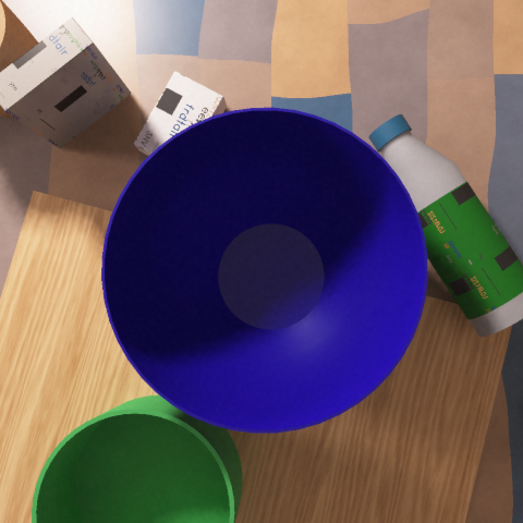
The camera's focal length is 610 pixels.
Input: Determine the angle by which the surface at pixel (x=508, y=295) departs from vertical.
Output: 88 degrees.
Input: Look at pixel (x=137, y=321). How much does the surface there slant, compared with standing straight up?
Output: 15 degrees.
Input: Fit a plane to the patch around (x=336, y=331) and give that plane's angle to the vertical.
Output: 46 degrees.
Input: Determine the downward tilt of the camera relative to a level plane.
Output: 85 degrees.
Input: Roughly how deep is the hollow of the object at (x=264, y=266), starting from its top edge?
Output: 10.4 cm.
